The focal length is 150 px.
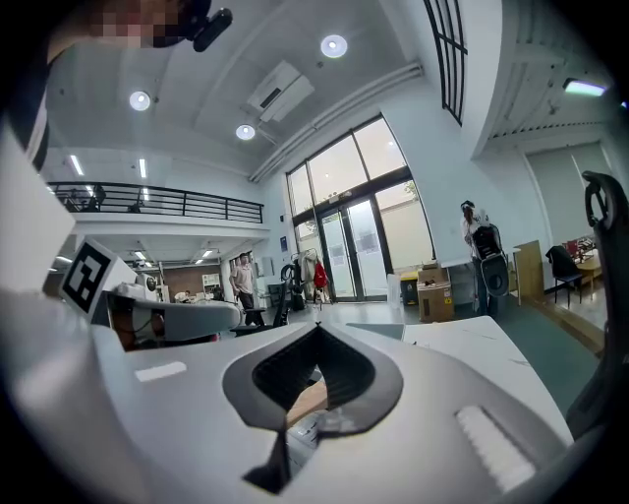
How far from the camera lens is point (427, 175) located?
84.00 inches

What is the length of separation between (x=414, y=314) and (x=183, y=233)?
5.419 meters

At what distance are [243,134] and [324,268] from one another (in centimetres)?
420.5

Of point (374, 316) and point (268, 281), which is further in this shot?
point (268, 281)

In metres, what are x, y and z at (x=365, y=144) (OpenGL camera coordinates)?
(1.171, 2.513, -3.013)

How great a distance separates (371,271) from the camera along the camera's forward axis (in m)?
3.180

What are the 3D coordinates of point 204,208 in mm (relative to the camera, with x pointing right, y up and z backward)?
(-3148, 1172, -3554)

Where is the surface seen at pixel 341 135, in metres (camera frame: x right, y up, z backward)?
(0.689, 3.084, -3.402)

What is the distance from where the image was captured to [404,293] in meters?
2.454

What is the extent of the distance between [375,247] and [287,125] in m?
4.159

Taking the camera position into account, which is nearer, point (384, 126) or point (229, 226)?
point (384, 126)

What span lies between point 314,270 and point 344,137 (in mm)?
3544

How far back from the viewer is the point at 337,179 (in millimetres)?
3580

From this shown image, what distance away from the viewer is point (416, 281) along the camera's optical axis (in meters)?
2.306

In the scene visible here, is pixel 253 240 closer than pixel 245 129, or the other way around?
pixel 245 129

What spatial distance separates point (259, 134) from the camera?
11.931 ft

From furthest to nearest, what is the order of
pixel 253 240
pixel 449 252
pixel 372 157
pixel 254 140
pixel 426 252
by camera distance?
pixel 253 240
pixel 254 140
pixel 372 157
pixel 426 252
pixel 449 252

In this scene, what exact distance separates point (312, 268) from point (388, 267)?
168.9cm

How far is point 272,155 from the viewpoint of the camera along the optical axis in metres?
3.988

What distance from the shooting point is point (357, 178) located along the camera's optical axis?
10.641 ft

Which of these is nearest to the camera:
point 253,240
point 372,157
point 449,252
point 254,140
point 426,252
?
point 449,252

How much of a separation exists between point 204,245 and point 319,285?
4151 mm

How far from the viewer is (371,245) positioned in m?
3.143
